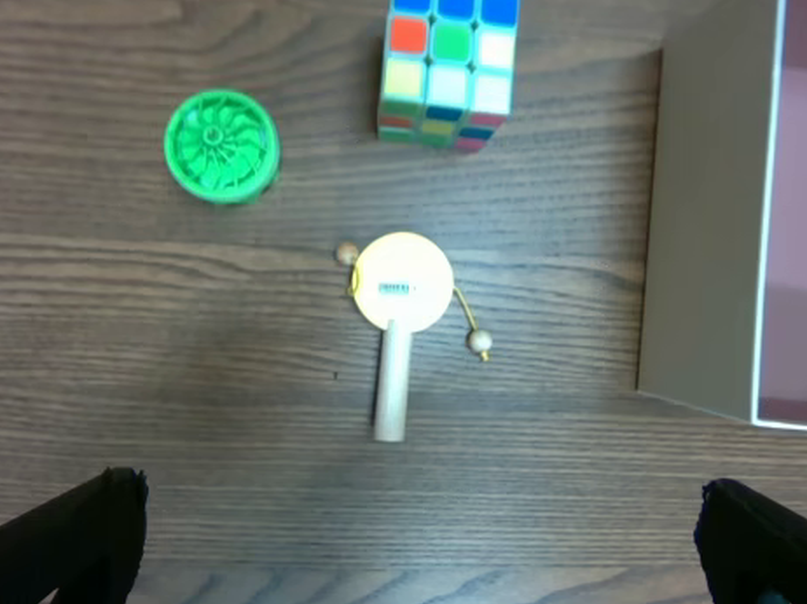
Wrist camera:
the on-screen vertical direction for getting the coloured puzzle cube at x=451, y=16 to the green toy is down
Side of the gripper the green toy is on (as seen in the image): left
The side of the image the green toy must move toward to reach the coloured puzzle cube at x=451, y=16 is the right.
